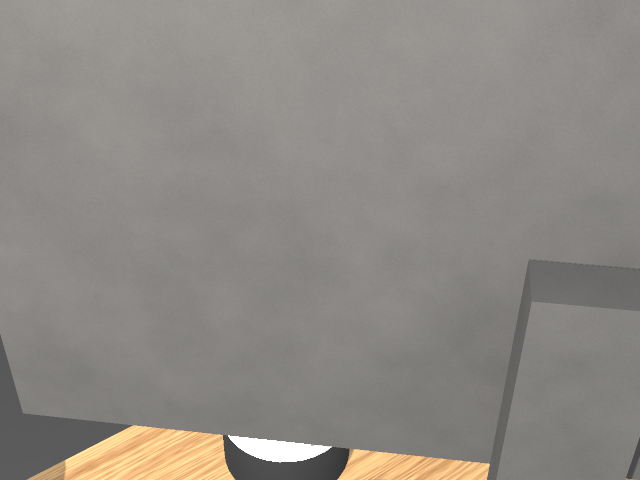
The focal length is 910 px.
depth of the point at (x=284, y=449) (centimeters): 57.6
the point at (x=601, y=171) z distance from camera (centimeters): 33.8
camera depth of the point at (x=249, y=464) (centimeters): 59.5
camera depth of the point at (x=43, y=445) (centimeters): 140.5
